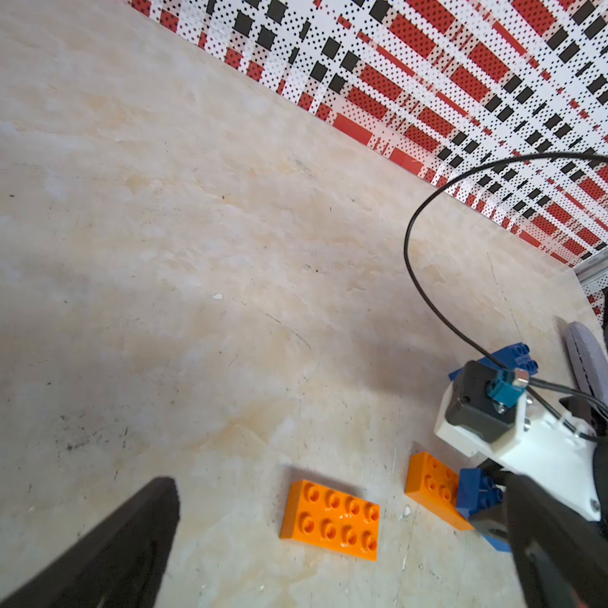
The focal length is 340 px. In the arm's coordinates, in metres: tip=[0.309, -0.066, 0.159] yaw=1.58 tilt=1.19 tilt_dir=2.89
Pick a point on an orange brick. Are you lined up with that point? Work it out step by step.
Orange brick: at (331, 520)
Spot straight below the gripper: (202, 535)
Error right in the image ≈ 0.074 m
Error up in the image ≈ 0.009 m
Image right, in the arm's axes = (cos(yaw), sin(yaw)) = (cos(1.58), sin(1.58)) = (-0.009, 1.000)
Image up, in the arm's axes = (-sin(yaw), cos(yaw)) = (-1.000, -0.009)
Move = error right * image right + error up * image up = 0.074 * (-0.009, 1.000) + 0.009 * (-1.000, -0.009) = (-0.010, 0.074) m
Goal = tip + move = (0.309, -0.066) + (-0.010, 0.074) = (0.299, 0.008) m
Length of the move = sqrt((-0.010)^2 + 0.074^2) = 0.075 m
Lined up (within 0.02 m)? 0.075 >= 0.02, so no
